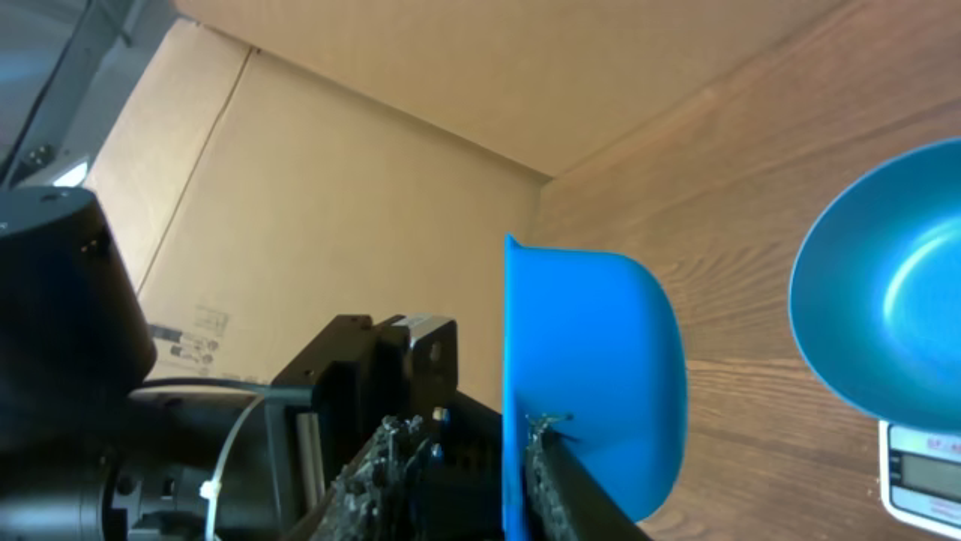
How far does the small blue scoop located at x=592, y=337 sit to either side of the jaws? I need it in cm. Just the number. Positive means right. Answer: 2.8
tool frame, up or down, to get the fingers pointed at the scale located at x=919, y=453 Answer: down
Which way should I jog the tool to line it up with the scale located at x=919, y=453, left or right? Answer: right
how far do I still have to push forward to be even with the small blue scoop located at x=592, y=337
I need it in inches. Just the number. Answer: 1.2
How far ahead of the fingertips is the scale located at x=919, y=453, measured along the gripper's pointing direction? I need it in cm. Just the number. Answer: 16.9
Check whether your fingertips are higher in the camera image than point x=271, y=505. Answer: yes
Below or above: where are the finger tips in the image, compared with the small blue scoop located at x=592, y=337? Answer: below
